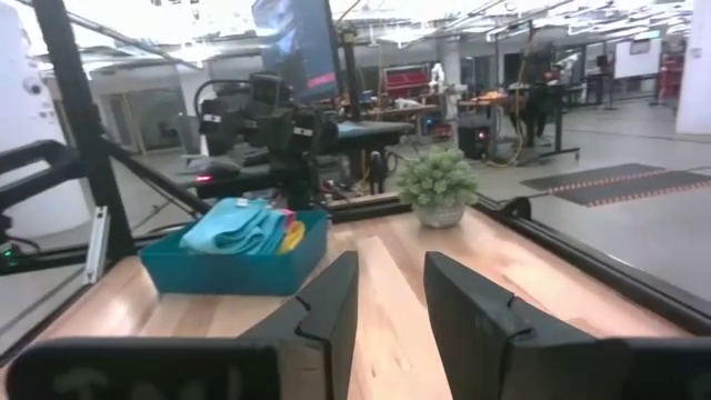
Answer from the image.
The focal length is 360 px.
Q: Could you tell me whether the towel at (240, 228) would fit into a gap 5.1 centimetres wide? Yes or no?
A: No.
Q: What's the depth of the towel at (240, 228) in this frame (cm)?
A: Approx. 50.6 centimetres.
